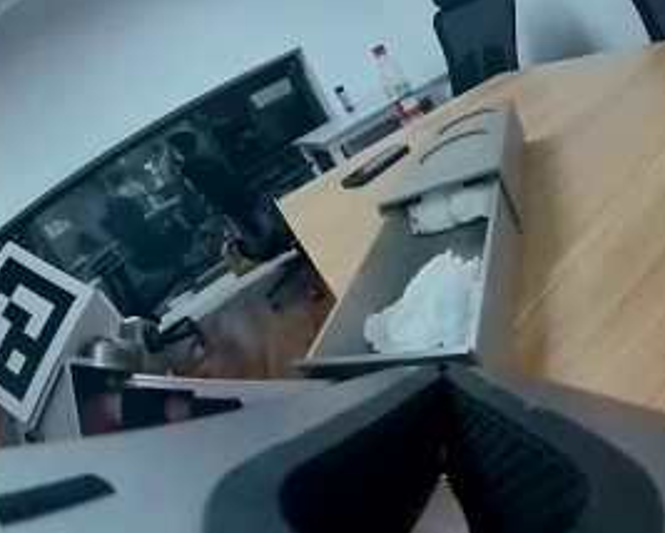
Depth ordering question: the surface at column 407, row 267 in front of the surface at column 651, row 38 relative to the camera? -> yes
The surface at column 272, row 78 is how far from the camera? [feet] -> 9.1 ft
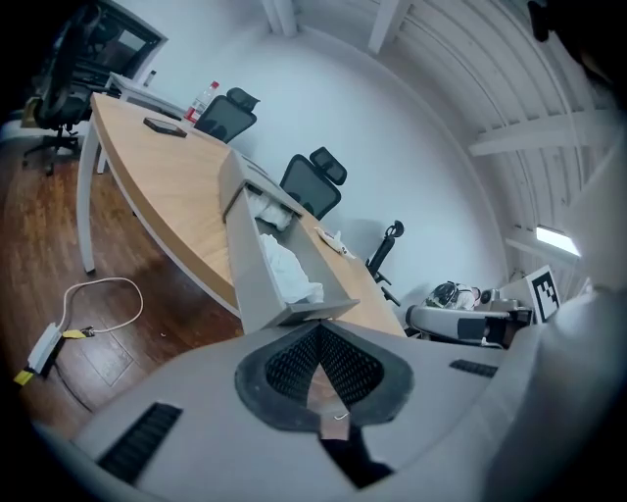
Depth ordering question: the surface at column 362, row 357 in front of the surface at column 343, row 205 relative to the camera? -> yes
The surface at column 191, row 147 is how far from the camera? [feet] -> 1.0 ft
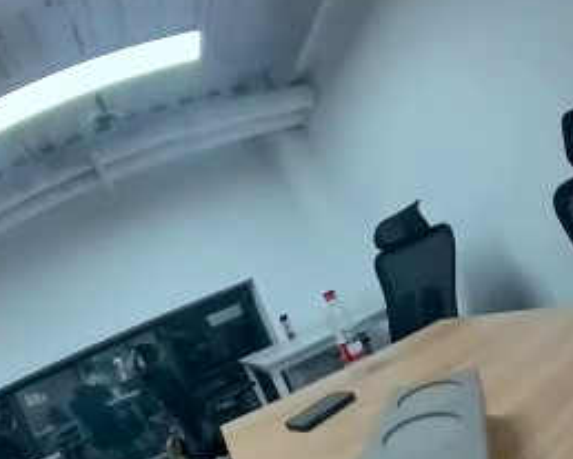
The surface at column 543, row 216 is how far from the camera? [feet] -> 4.7 ft
